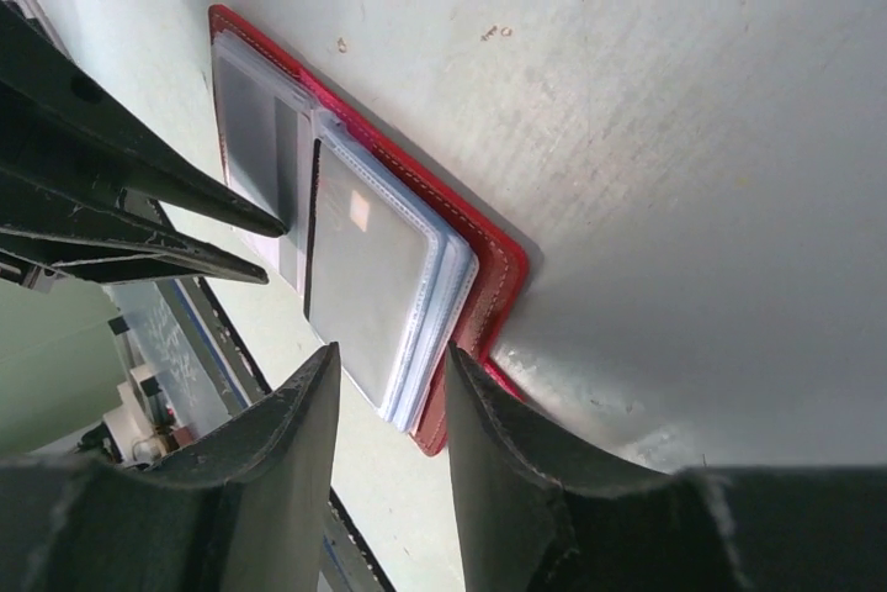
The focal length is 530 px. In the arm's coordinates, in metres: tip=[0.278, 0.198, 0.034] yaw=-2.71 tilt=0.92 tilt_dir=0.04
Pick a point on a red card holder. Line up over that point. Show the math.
Red card holder: at (498, 252)
Where the gripper would land: (424, 338)
Error right in the picture ~ 0.018 m
Error up in the picture ~ 0.034 m
Picture right, in the arm's axes = (cos(yaw), sin(yaw)) = (cos(-2.71), sin(-2.71)) = (-0.908, -0.418)
Picture up, in the arm's axes = (-sin(yaw), cos(yaw)) = (0.418, -0.908)
Move = error right * picture right + error up * picture up = 0.018 * (-0.908, -0.418) + 0.034 * (0.418, -0.908) = (-0.002, -0.038) m
New position = tip + move = (0.278, 0.198) + (-0.002, -0.038) = (0.276, 0.160) m
Distance to move = sqrt((-0.002)**2 + (-0.038)**2) = 0.038 m
Lined up to begin with (within 0.02 m)? 0.038 >= 0.02, so no
